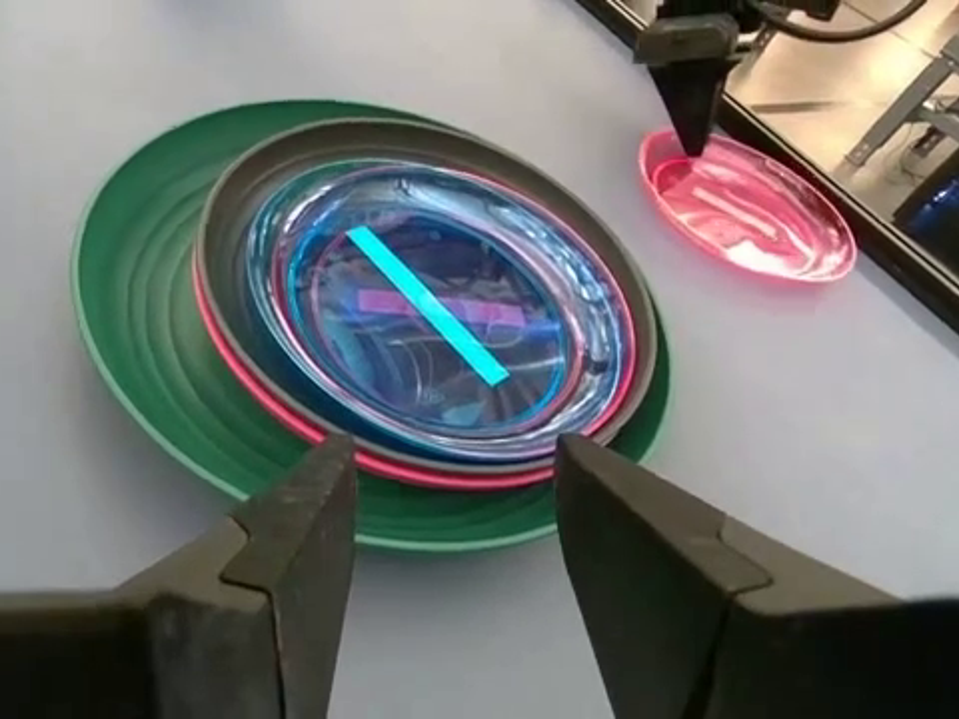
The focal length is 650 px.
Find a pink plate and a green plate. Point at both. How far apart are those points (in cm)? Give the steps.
Pink plate: at (740, 202), depth ≈ 46.8 cm
Green plate: at (180, 392), depth ≈ 23.7 cm
Gap across the image ≈ 35.1 cm
Depth gap = 46.8 - 23.7 = 23.1 cm
Total distance = √(gap across the image² + depth gap²) = √(35.1² + 23.1²) = 42.0 cm
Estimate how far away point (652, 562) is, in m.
0.074
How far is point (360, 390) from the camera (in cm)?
24.1
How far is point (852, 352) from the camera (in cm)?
40.0
